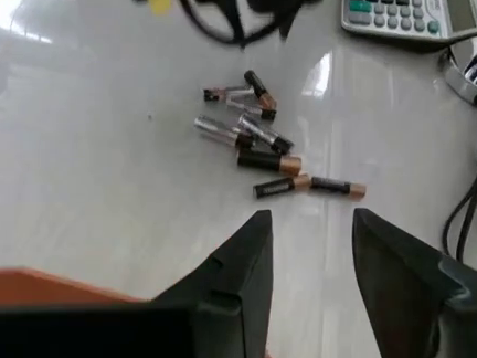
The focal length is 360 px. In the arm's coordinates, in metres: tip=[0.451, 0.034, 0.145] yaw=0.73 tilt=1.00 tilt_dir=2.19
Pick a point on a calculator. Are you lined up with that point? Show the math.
Calculator: at (420, 9)
Spot straight below the gripper: (257, 331)
Error right in the image ≈ 0.160 m
Error up in the image ≈ 0.321 m
Image right, in the arm's axes = (cos(yaw), sin(yaw)) = (cos(0.73), sin(0.73)) = (0.745, 0.667)
Image up, in the arm's axes = (-sin(yaw), cos(yaw)) = (-0.667, 0.745)
Move = error right × image right + error up × image up = 0.160 × (0.745, 0.667) + 0.321 × (-0.667, 0.745) = (-0.095, 0.346) m
Goal = tip + move = (0.451, 0.034) + (-0.095, 0.346) = (0.356, 0.380) m
Length of the move = √((-0.095)² + 0.346²) = 0.359 m
Lined up (within 0.02 m)? 0.359 ≥ 0.02, so no
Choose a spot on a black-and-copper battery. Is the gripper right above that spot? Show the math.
Black-and-copper battery: at (297, 182)
Spot straight below the gripper: (257, 331)
Error right in the image ≈ 0.024 m
Error up in the image ≈ 0.100 m
Image right, in the arm's axes = (cos(yaw), sin(yaw)) = (cos(0.73), sin(0.73)) = (0.745, 0.667)
Image up, in the arm's axes = (-sin(yaw), cos(yaw)) = (-0.667, 0.745)
Move = error right × image right + error up × image up = 0.024 × (0.745, 0.667) + 0.100 × (-0.667, 0.745) = (-0.049, 0.091) m
Goal = tip + move = (0.451, 0.034) + (-0.049, 0.091) = (0.402, 0.125) m
Length of the move = √((-0.049)² + 0.091²) = 0.103 m
Lined up (within 0.02 m)? 0.103 ≥ 0.02, so no
